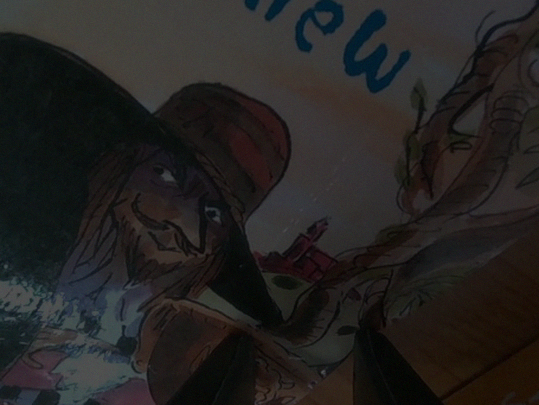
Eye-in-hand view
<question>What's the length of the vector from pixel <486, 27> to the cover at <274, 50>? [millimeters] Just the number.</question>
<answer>29</answer>
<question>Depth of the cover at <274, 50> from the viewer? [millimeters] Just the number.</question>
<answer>63</answer>
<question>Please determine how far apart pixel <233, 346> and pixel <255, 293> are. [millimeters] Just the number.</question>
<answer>11</answer>
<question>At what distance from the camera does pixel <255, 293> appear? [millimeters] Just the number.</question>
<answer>86</answer>
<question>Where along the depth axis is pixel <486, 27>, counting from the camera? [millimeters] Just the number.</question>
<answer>59</answer>
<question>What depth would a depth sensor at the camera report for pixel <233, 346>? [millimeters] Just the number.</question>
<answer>87</answer>
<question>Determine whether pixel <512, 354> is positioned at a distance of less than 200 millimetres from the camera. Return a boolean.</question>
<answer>True</answer>
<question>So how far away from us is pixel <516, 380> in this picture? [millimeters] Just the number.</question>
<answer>89</answer>
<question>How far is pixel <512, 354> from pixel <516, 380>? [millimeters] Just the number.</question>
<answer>6</answer>
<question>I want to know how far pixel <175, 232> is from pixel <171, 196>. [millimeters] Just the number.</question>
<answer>7</answer>
